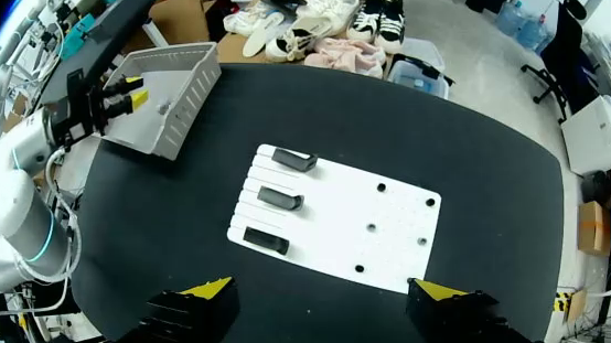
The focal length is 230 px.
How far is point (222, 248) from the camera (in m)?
0.33
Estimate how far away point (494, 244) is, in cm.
31.8
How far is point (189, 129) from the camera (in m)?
0.38
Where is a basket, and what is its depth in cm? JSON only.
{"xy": [164, 85], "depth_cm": 42.0}
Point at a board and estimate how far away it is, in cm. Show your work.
Position in the image: (396, 239)
Edges: (320, 271), (351, 166)
Size in pixels = √((351 − 320)² + (271 − 166)²) = 109 px
True size ≈ 16.0 cm
Distance from the camera = focal length × true size ÷ size in pixels = 230 × 16.0 ÷ 109 = 33.8 cm
